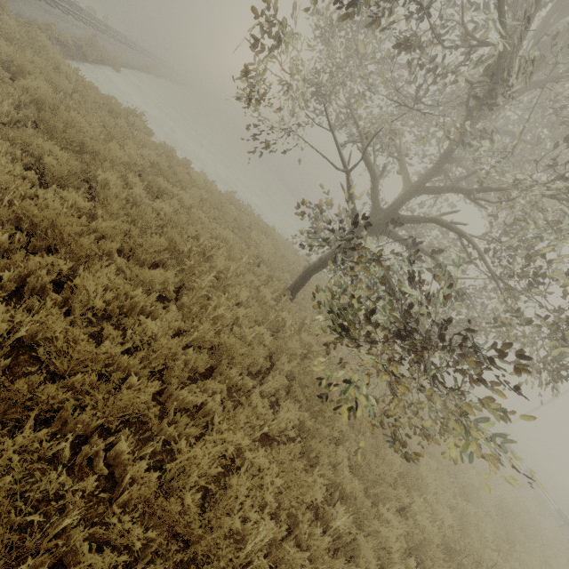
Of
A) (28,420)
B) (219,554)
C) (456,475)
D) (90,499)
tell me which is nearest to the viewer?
(28,420)

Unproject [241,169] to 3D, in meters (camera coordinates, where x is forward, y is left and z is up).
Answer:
(31.66, 4.80, 12.81)

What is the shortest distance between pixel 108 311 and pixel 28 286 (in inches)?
39.7

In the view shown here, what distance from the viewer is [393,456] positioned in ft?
21.4

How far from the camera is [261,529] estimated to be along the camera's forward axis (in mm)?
2980

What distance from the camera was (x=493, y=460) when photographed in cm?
341

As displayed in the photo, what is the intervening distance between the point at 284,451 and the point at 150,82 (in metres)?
34.2

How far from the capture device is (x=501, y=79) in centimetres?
488

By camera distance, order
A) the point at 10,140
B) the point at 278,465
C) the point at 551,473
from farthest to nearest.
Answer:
1. the point at 551,473
2. the point at 10,140
3. the point at 278,465

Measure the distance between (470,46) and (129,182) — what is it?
7582 millimetres

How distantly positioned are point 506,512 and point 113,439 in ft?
43.4

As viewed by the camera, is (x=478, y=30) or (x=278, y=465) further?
(x=478, y=30)

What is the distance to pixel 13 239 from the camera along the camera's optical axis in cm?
397

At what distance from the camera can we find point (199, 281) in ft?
18.3

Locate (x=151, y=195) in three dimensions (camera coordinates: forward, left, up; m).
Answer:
(8.27, 3.87, 2.60)

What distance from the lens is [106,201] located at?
5473mm

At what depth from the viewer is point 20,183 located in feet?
14.0

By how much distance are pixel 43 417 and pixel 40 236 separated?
8.81 feet

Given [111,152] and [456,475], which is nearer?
[111,152]

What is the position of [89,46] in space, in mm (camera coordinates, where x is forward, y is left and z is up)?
(14125, 9689, 11808)

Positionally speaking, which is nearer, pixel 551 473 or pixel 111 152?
pixel 111 152
